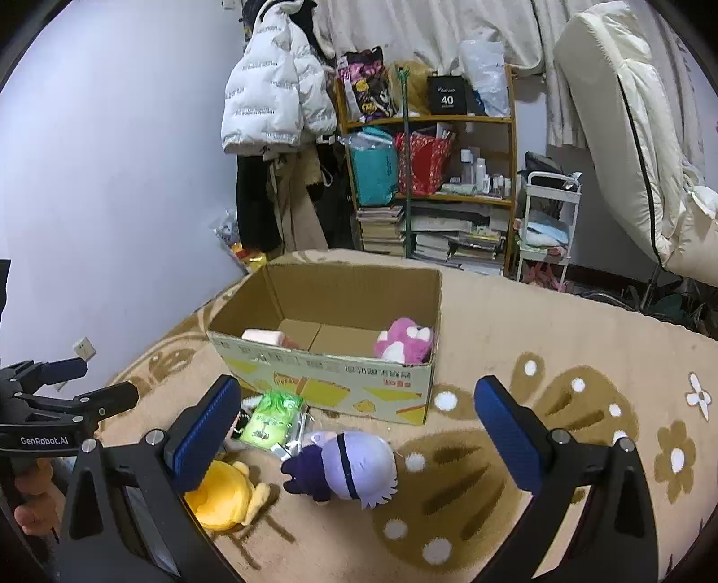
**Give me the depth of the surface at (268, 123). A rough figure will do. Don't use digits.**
seventy-five centimetres

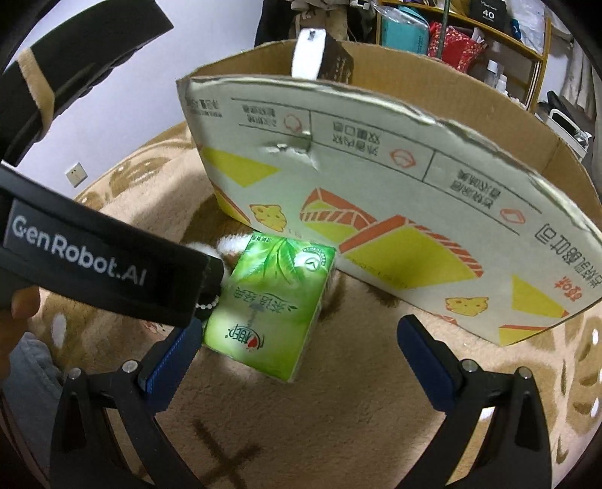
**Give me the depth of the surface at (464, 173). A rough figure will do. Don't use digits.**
five centimetres

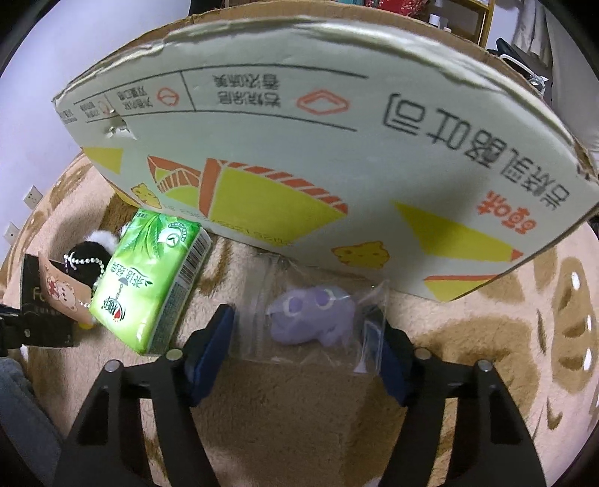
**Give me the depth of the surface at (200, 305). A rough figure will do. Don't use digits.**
twelve centimetres

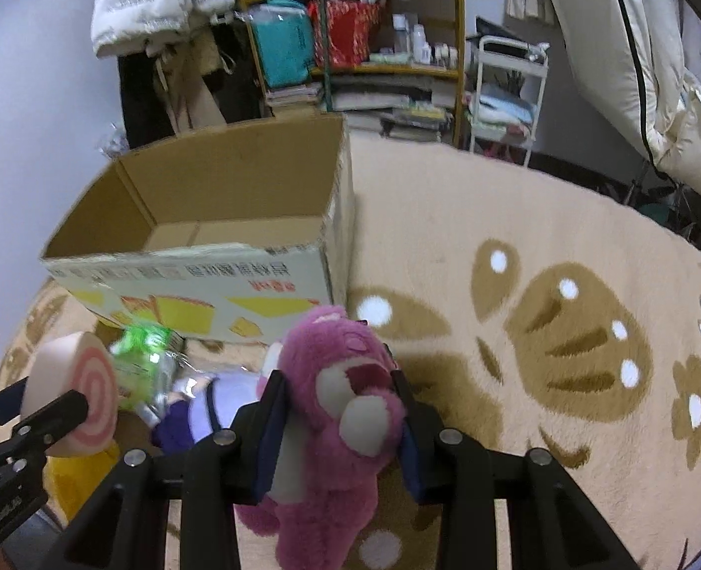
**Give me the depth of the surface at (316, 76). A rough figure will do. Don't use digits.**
eighty-seven centimetres

